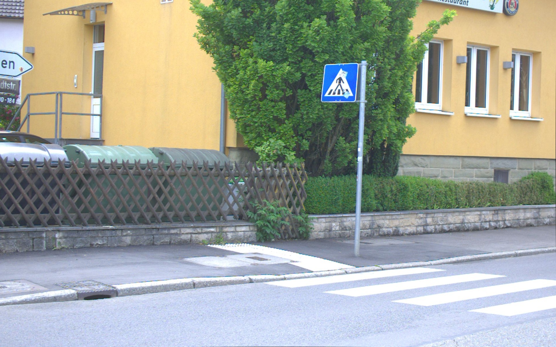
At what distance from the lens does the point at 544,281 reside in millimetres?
13606

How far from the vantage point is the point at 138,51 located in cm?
2125

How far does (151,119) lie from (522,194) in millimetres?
8484

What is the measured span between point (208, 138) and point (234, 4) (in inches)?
115

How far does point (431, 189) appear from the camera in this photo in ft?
64.8

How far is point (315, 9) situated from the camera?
52.8 ft

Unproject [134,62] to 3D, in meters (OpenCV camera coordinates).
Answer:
(-3.06, -2.30, 21.46)

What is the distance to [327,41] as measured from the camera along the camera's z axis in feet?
51.8

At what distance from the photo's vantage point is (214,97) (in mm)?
19017

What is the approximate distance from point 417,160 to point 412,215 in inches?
101

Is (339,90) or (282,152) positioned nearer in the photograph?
(339,90)

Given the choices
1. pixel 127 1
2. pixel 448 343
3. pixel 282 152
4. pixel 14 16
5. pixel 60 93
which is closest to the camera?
pixel 448 343

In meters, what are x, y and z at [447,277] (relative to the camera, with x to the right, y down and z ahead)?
(2.39, 1.49, 13.79)

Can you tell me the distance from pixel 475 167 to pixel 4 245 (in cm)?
1238

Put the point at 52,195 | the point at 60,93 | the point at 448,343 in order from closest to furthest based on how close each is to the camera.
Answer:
the point at 448,343 < the point at 52,195 < the point at 60,93

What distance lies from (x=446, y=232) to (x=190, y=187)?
259 inches

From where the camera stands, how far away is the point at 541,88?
2385cm

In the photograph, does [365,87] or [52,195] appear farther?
[365,87]

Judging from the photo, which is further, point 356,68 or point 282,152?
point 282,152

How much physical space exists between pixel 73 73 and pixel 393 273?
12185mm

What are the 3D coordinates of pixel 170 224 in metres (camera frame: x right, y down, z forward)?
(-1.58, 0.81, 14.84)

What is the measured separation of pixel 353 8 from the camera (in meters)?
15.7

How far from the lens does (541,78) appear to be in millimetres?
23817
